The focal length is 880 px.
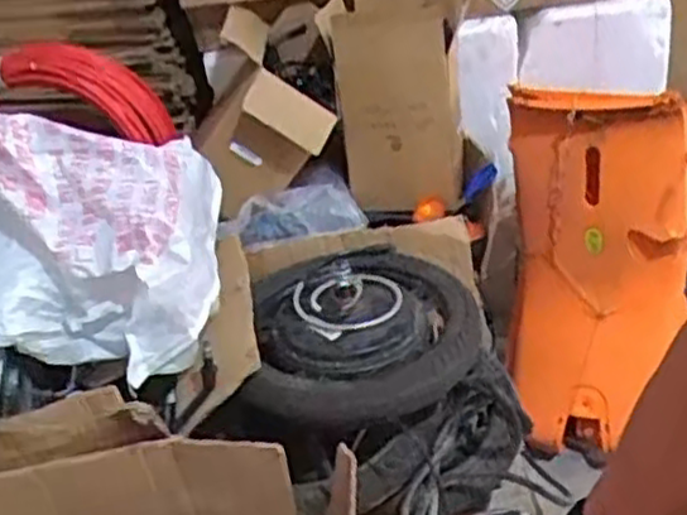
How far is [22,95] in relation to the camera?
1463 mm

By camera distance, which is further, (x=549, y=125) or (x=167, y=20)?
(x=167, y=20)

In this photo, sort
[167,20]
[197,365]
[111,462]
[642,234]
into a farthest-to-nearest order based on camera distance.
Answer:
1. [167,20]
2. [642,234]
3. [197,365]
4. [111,462]

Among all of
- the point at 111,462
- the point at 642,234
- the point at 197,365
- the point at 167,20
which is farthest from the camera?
the point at 167,20

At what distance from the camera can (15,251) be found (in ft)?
3.932

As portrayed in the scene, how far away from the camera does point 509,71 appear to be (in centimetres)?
155.1

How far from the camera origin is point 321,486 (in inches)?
44.38

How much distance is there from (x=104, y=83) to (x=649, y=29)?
925 millimetres

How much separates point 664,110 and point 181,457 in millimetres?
867

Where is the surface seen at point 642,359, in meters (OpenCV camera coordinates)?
(0.495, 0.168, 1.443)

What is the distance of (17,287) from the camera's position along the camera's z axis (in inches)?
44.64

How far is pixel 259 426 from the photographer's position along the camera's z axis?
3.750 ft

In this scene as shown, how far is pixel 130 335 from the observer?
1.166m

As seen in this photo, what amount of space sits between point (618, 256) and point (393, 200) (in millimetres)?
397

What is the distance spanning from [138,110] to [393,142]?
0.445m

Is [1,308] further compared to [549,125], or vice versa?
[549,125]

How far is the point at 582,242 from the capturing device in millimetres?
1415

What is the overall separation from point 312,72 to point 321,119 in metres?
0.093

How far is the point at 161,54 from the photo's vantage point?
5.178 feet

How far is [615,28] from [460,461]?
812 mm

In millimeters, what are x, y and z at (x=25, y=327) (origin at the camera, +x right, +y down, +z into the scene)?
(-415, 92, 1164)

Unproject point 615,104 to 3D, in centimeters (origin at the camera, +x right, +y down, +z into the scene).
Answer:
(42.7, -24.1, 136.6)

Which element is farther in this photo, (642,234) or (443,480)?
(642,234)
